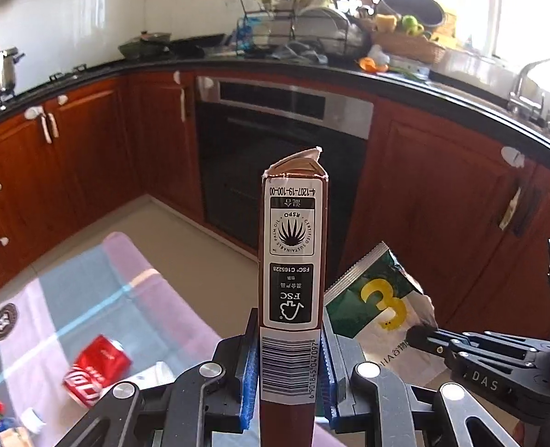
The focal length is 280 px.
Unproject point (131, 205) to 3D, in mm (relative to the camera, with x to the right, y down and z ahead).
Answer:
(-762, -108, 1374)

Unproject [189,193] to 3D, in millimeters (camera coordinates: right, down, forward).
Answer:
(-361, -128, 1153)

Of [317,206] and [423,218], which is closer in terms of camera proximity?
[317,206]

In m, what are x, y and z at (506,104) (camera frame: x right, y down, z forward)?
(0.794, -0.440, 0.678)

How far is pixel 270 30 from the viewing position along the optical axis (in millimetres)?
806

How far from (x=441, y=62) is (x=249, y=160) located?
78.9 centimetres

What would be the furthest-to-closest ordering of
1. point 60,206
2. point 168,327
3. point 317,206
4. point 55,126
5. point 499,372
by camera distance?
point 60,206 → point 55,126 → point 168,327 → point 499,372 → point 317,206

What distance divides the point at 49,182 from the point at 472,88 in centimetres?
169.9

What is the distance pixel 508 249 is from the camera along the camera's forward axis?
46.2 cm

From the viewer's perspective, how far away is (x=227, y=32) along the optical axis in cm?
119.1

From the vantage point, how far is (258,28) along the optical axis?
838 mm

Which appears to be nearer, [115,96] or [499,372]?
[499,372]

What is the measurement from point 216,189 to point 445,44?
41.12 inches

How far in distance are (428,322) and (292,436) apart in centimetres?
16.5

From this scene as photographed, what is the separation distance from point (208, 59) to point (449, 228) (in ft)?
2.641

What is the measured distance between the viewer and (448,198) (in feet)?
1.713

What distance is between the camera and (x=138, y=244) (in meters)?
1.214

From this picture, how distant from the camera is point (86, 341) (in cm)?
31.9

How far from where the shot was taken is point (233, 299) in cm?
99.5

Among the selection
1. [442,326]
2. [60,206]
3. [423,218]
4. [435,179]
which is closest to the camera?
[435,179]

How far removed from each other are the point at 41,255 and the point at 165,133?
0.822 meters

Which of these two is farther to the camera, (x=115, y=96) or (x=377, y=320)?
(x=115, y=96)

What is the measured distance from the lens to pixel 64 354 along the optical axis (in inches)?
11.55
